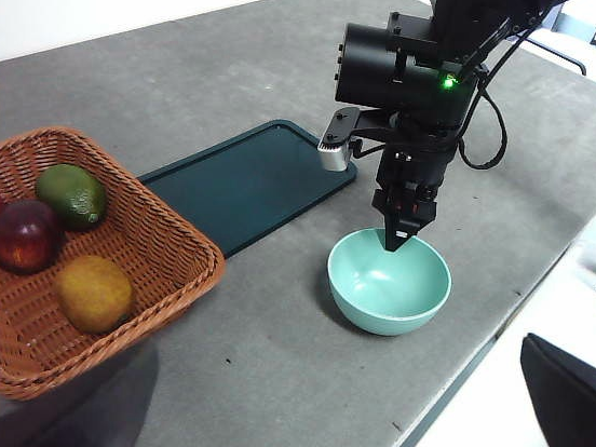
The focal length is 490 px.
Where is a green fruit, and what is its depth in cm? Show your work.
Position in the image: (70, 195)
Edge pixels: (49, 167), (98, 221)
Span in pixels = √((98 - 49)² + (221 - 167)²) = 73 px
Actual span ≈ 7.4 cm
Distance = focal length × actual span / span in pixels = 490 × 7.4 / 73 = 49.7 cm
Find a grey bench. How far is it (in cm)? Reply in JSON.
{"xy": [259, 69], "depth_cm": 82.4}
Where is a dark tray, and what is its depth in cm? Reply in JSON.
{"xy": [248, 183], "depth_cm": 61.2}
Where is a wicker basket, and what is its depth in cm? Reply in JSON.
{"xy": [151, 243], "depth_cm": 48.7}
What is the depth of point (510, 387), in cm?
45.9
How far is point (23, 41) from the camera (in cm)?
74.9
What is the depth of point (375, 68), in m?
0.38
